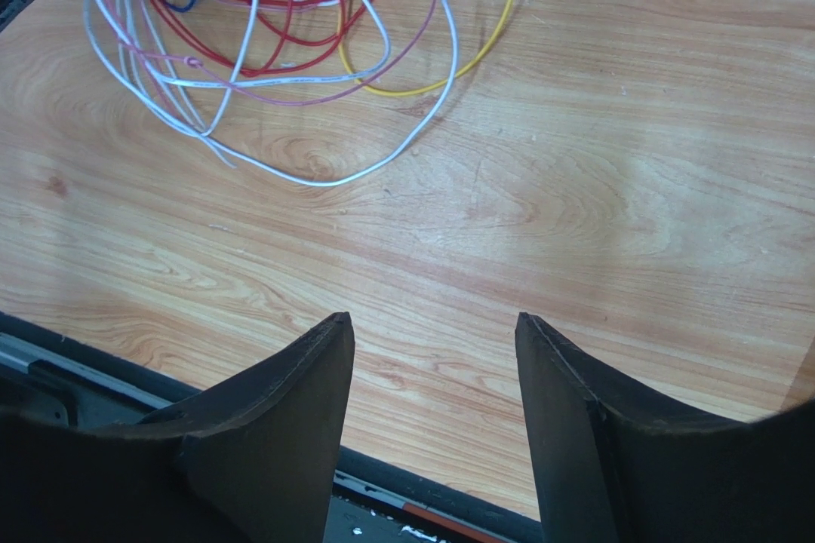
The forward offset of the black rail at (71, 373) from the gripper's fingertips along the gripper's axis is 3.6 in.
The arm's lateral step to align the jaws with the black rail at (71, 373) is 11.1 in left.
